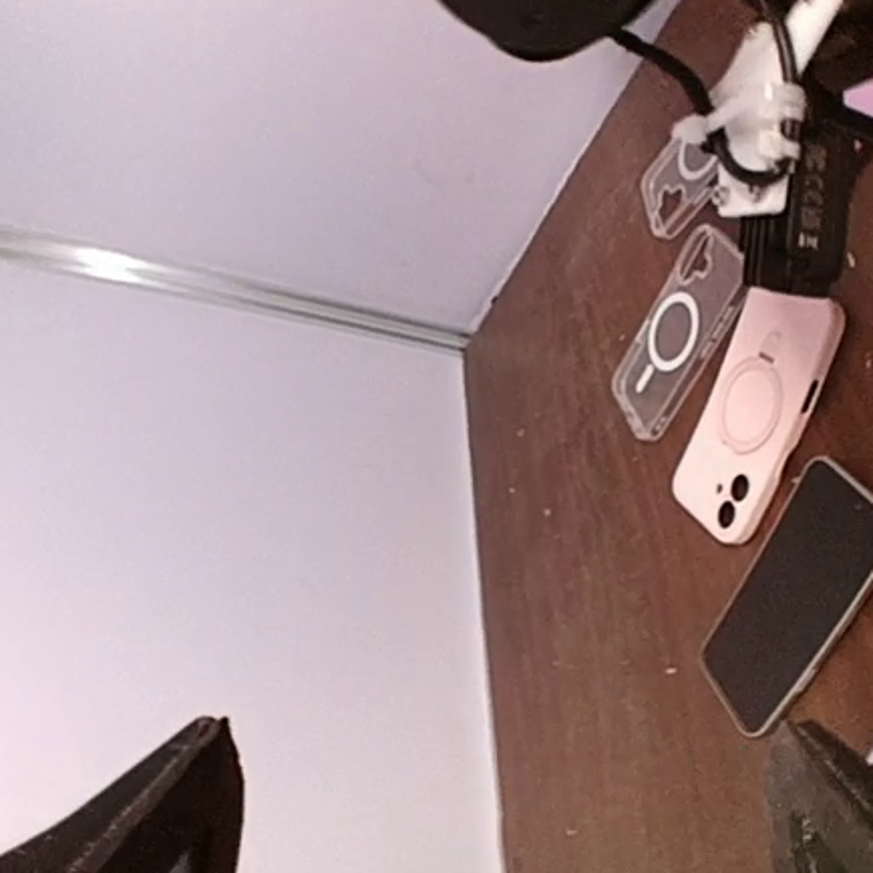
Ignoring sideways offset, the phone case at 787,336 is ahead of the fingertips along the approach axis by 280 mm.
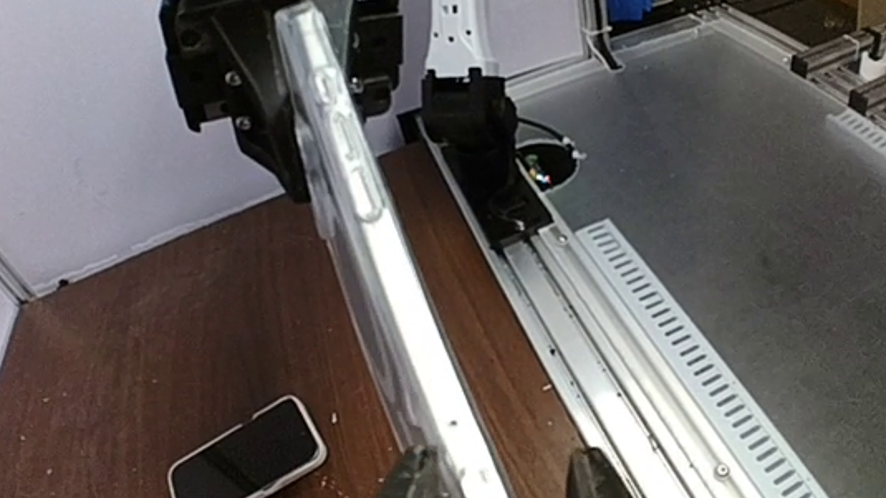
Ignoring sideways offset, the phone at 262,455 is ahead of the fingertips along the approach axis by 209 mm.
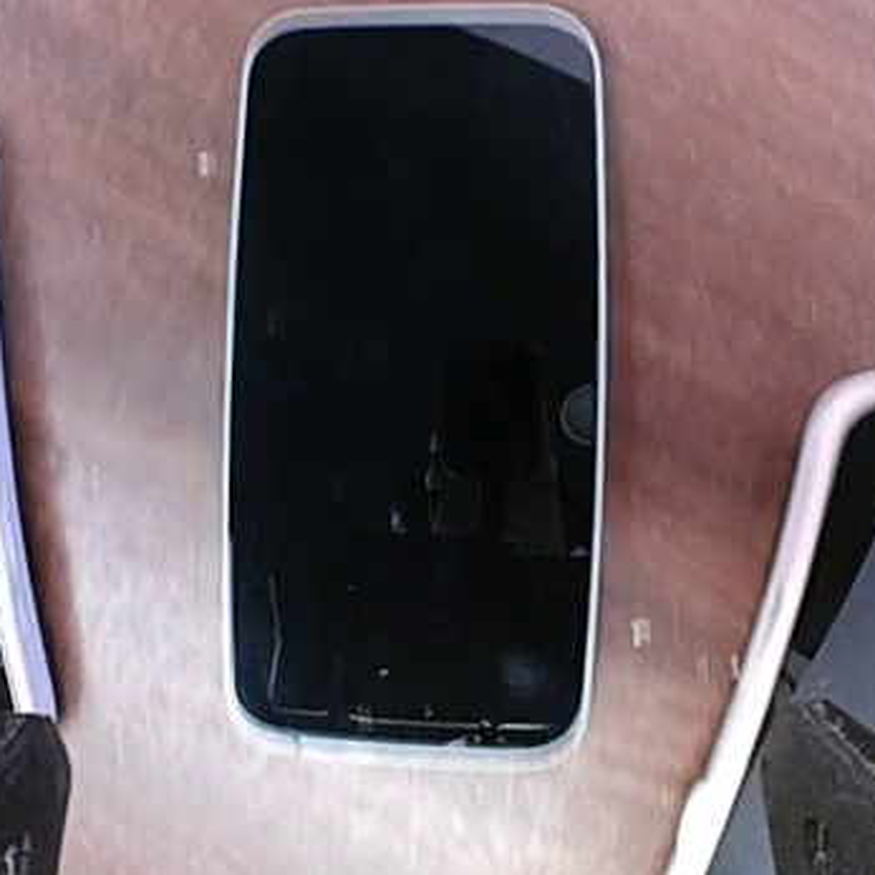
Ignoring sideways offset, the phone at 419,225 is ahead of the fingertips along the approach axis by 92 mm.
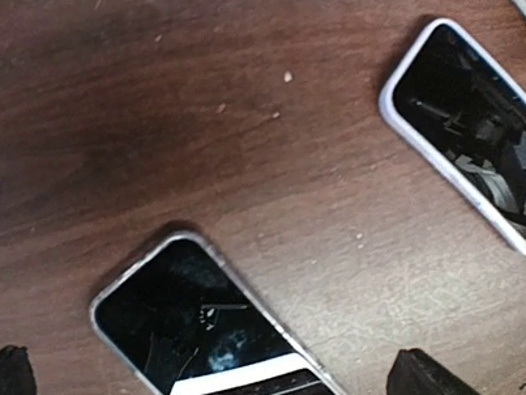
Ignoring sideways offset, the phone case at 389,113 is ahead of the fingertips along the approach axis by 147 mm.
